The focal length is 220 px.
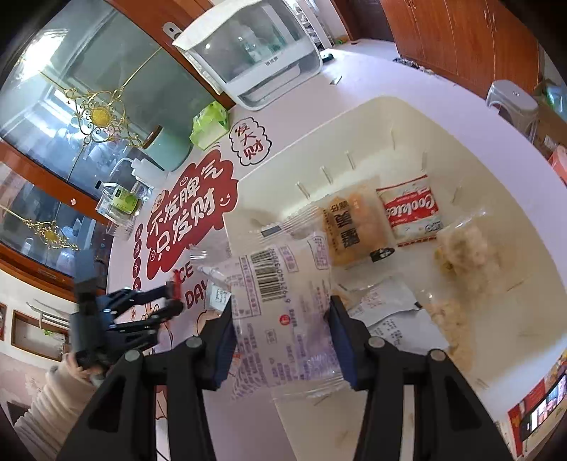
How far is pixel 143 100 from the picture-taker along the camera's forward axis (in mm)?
458

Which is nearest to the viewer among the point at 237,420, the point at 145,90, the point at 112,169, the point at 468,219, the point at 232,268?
the point at 232,268

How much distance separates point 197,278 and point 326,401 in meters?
0.28

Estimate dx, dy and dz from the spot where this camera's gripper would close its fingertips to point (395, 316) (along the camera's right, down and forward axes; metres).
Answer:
(0.088, 0.022, 0.022)

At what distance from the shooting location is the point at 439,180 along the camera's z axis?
0.20 m

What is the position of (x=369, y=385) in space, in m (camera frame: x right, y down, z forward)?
(0.031, 0.051, 0.061)

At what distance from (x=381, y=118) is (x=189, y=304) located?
40.0cm

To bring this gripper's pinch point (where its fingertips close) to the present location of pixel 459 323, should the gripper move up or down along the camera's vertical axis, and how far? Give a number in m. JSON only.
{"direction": "down", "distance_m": 0.031}

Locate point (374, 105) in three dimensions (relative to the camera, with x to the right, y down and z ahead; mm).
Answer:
(104, -161, 199)

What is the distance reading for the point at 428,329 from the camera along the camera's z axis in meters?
0.13

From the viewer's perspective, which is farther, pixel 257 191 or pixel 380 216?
pixel 257 191

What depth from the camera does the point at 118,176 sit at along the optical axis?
58.5cm

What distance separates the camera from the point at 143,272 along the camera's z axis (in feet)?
1.53

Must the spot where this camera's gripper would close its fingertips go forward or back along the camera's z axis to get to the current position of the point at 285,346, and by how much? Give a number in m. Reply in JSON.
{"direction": "back", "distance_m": 0.024}

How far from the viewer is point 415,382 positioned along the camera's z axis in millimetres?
60

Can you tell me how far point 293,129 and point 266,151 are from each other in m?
0.07

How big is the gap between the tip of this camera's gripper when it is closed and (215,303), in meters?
0.18

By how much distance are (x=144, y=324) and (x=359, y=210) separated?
0.27 metres

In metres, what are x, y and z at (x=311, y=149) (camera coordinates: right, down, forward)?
(0.031, -0.108, 0.231)

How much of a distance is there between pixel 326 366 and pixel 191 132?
77.0 centimetres

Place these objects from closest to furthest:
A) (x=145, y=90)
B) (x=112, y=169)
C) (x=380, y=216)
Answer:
(x=380, y=216) < (x=145, y=90) < (x=112, y=169)

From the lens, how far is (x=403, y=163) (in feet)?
0.78

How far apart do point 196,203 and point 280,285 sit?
394 mm

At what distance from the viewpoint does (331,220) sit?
0.21m

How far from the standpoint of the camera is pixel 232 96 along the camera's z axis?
1.372ft

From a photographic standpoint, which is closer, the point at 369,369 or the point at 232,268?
the point at 369,369

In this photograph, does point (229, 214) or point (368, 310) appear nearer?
point (368, 310)
